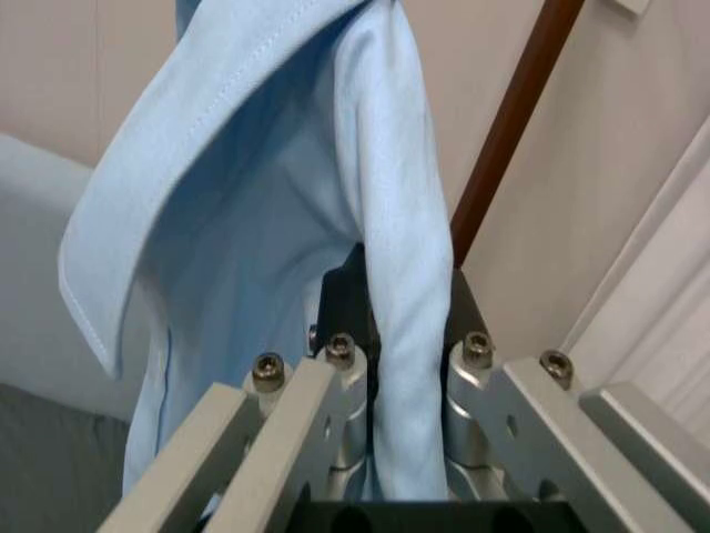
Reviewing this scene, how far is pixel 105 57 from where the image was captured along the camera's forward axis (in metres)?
0.695

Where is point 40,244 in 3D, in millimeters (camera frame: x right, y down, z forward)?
(-607, -33, 692)

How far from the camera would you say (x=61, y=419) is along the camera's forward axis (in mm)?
800

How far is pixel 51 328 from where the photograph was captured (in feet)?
2.497

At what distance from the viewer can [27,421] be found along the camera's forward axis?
775 millimetres

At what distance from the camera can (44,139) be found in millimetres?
760

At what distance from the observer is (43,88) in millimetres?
717

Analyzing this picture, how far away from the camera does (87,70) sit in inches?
27.73

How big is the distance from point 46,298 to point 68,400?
21.4 cm

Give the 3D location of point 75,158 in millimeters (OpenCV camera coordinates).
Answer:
(-602, -178, 775)

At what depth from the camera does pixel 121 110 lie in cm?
72.5

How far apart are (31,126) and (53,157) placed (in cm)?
7.2

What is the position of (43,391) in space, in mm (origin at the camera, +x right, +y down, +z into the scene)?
(-718, 216, 827)

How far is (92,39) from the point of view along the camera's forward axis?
0.684 metres
